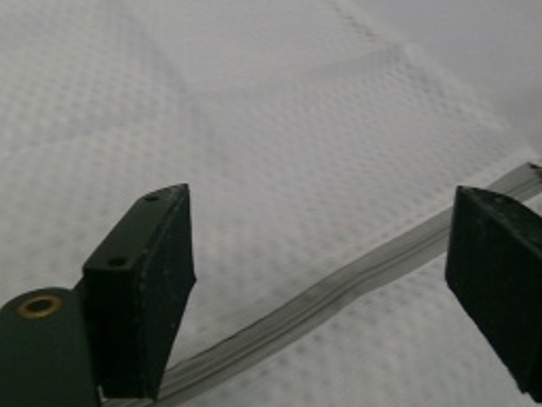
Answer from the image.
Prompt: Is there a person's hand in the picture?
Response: No, there is no hand in view.

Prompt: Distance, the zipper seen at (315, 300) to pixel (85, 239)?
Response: 86 mm

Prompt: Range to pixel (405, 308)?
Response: 177 mm

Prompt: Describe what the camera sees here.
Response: Two black gripper fingers reach in from the left and right edges, held open with nothing between their tips. Below them is a white mesh-like fabric with a grey zipper strip running diagonally across it. The picture is a little blurry and dimly lit.

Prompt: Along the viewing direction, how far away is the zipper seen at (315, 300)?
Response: 171 mm

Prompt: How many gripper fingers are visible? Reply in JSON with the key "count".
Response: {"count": 2}

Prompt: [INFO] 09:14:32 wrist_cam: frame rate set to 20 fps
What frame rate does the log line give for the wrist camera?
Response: 20 fps

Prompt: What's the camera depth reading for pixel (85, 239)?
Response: 163 mm

